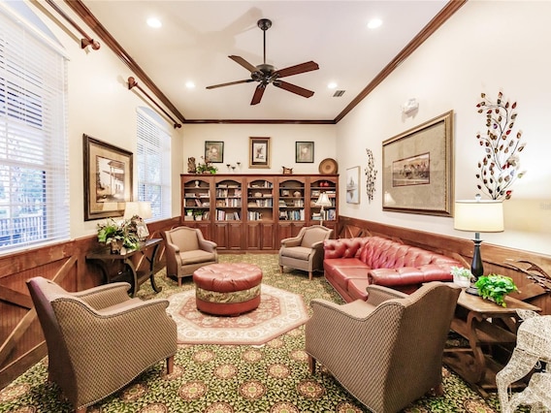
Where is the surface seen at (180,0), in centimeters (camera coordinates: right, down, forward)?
(-95, -204, 251)

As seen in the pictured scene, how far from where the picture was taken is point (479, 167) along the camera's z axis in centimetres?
251

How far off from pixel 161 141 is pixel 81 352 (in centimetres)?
450

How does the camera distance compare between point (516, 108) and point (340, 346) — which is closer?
point (340, 346)

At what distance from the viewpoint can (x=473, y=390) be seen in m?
1.89

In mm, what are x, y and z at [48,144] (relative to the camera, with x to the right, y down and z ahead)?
(-2111, -570, 2284)

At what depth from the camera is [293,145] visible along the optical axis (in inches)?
259

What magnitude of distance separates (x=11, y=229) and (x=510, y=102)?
4.16m

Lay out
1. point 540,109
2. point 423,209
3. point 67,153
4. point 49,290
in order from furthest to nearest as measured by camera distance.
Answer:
point 423,209, point 67,153, point 540,109, point 49,290

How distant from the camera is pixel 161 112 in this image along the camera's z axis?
487 cm

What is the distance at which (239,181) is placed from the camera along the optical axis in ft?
20.7

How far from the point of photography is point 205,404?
1.68 meters

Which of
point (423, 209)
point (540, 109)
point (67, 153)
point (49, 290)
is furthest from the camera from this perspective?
point (423, 209)

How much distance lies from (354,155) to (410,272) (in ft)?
11.6

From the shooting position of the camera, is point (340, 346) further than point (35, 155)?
No

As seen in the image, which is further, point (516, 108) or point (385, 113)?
point (385, 113)

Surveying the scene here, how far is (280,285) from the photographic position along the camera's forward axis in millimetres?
4012

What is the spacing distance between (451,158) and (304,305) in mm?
2357

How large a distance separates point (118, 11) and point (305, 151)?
466cm

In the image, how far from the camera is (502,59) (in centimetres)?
227

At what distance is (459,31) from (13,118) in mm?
4140

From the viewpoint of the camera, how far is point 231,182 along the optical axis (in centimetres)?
652

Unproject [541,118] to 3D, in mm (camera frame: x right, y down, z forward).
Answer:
(1955, -648, 2000)
